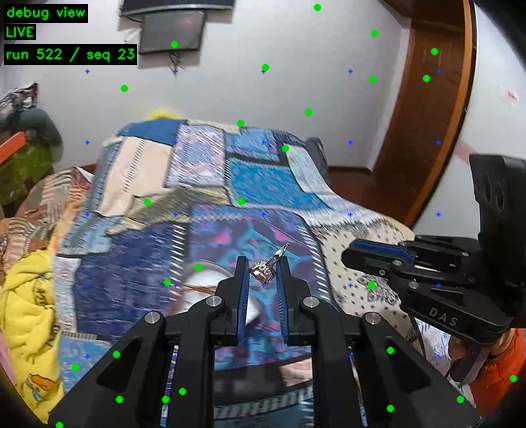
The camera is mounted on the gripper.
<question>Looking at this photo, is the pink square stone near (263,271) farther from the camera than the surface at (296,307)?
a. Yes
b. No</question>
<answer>a</answer>
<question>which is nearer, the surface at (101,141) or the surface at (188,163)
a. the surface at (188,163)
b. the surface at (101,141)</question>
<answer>a</answer>
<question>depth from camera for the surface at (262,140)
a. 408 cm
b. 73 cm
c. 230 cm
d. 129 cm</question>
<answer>b</answer>
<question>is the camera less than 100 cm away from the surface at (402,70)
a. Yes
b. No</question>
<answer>b</answer>
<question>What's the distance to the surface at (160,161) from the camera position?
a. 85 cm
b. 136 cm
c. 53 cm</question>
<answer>c</answer>
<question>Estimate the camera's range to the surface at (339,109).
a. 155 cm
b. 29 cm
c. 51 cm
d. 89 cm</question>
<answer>a</answer>
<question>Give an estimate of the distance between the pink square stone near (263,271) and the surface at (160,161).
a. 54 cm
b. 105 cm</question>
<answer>a</answer>
